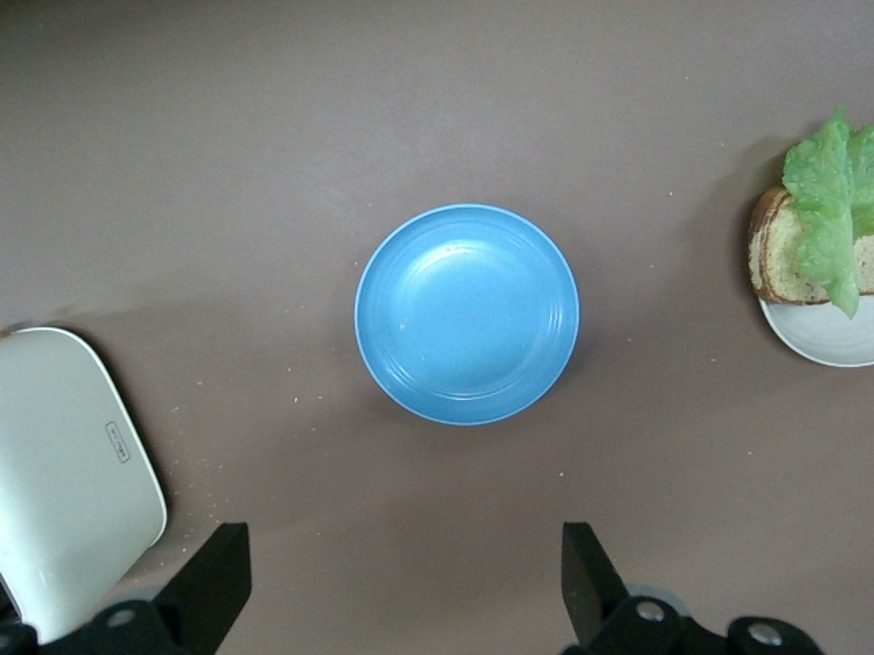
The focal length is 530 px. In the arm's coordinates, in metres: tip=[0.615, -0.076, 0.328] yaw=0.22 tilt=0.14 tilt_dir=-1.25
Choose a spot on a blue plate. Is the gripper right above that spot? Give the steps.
Blue plate: at (469, 303)
Going straight down, the gripper lands at: (424, 321)
Offset right in the image ≈ 0.041 m
Offset up in the image ≈ 0.014 m
Image right, in the arm's axes = (cos(yaw), sin(yaw)) = (cos(0.22), sin(0.22)) = (0.976, 0.218)
Image up, in the arm's axes = (-sin(yaw), cos(yaw)) = (-0.218, 0.976)
Move = offset right · image right + offset up · image up = 0.041 · (0.976, 0.218) + 0.014 · (-0.218, 0.976) = (0.037, 0.023) m
New position = tip + move = (0.615, -0.076) + (0.037, 0.023) = (0.652, -0.053) m
Distance to move = √(0.037² + 0.023²) = 0.044 m
Lined up (within 0.02 m)? 0.044 ≥ 0.02, so no
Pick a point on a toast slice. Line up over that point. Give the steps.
Toast slice: at (779, 231)
Going straight down, the gripper lands at: (424, 321)
Offset right in the image ≈ 0.296 m
Offset up in the image ≈ 0.076 m
Image right, in the arm's axes = (cos(yaw), sin(yaw)) = (cos(0.22), sin(0.22)) = (0.976, 0.218)
Image up, in the arm's axes = (-sin(yaw), cos(yaw)) = (-0.218, 0.976)
Move = offset right · image right + offset up · image up = 0.296 · (0.976, 0.218) + 0.076 · (-0.218, 0.976) = (0.272, 0.139) m
New position = tip + move = (0.615, -0.076) + (0.272, 0.139) = (0.887, 0.063) m
Distance to move = √(0.272² + 0.139²) = 0.305 m
Lined up to begin with (within 0.02 m)? 0.305 ≥ 0.02, so no
